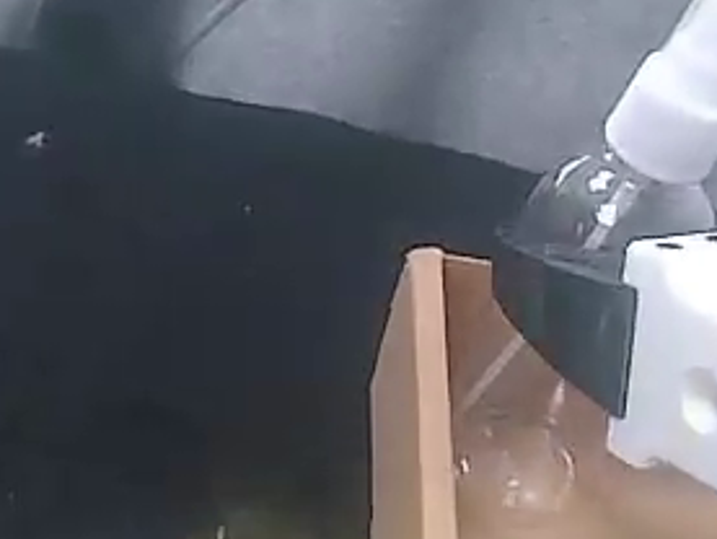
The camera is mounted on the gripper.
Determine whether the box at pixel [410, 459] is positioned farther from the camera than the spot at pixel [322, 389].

nope

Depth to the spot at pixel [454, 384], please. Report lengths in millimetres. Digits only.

335

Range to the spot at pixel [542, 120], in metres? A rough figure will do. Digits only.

0.56

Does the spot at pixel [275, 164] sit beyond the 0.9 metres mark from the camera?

nope

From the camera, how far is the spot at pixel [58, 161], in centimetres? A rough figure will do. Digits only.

42

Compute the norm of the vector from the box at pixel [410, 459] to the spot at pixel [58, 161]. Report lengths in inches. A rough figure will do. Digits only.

8

